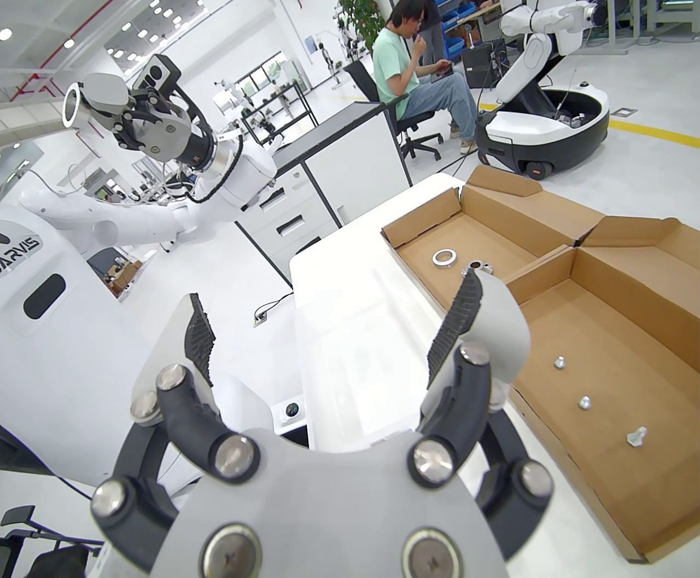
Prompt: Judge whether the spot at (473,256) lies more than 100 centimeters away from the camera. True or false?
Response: False

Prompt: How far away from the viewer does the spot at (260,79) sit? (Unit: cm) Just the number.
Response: 489.3

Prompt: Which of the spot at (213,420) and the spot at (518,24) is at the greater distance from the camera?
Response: spot at (518,24)

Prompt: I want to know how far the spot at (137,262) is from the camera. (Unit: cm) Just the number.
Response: 441.6

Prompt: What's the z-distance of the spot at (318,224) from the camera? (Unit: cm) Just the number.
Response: 114.5

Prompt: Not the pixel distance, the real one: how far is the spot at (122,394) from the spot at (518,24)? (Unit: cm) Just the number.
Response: 187.3

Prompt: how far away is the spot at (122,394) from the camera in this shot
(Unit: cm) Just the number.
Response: 36.4

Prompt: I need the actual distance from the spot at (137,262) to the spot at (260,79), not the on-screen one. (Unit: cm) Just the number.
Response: 403.5

